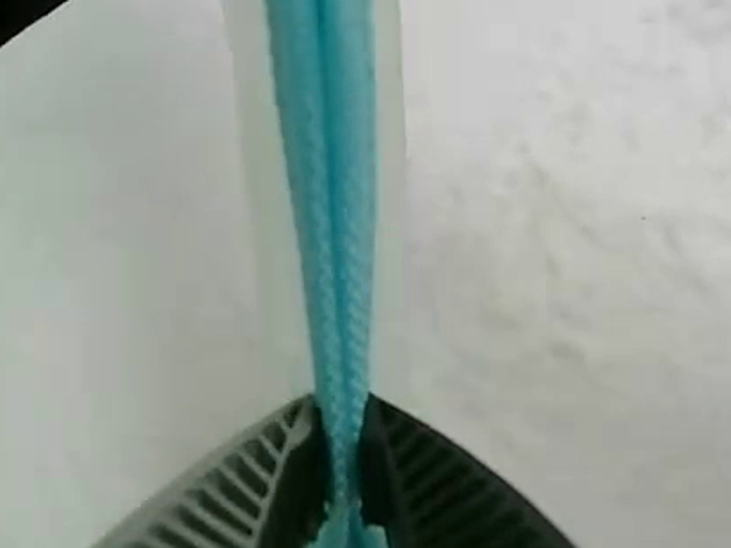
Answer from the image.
Along the viewing direction, how far away is the spot at x=59, y=120?
The distance from the camera to the spot at x=59, y=120 comes out to 15.3 inches.
Are the camera and the spot at x=475, y=433 less than 6.2 inches apart?
no
Estimate the distance between the camera and the spot at x=395, y=130.
The depth at the spot at x=395, y=130 is 12.3 inches.
Less than 19 inches between the lens and the spot at x=625, y=15?
yes
Could you estimate how far the spot at x=689, y=330 is from the camera?
From where the picture was taken, the spot at x=689, y=330 is about 9.8 inches away.
Depth estimate for the spot at x=722, y=187, please.
From where the picture was taken, the spot at x=722, y=187 is about 10.3 inches away.
In this image, is the spot at x=440, y=305 over 26 inches away from the camera?
no
